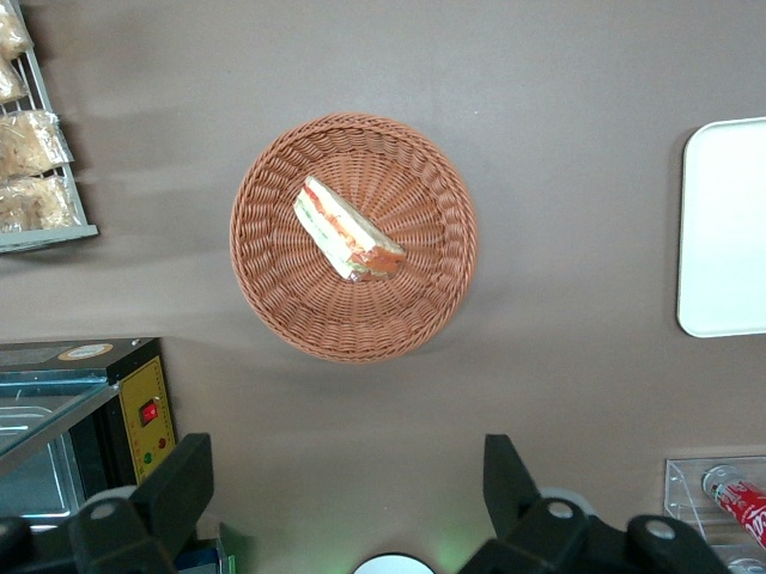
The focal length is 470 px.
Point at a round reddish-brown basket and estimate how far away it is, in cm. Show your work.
Location: (274, 299)
Edges: (353, 114), (353, 361)
Apparent size = 361 - 114 = 247 px
Physical size ~ 29.1 cm
Distance = focal length * physical size / apparent size = 470 * 29.1 / 247 = 55.4 cm
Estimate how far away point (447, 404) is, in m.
0.639
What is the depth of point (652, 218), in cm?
57.4
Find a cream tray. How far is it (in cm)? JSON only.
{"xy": [724, 227], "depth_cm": 57.1}
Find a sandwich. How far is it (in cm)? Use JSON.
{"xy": [346, 234], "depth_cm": 49.0}
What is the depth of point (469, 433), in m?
0.647
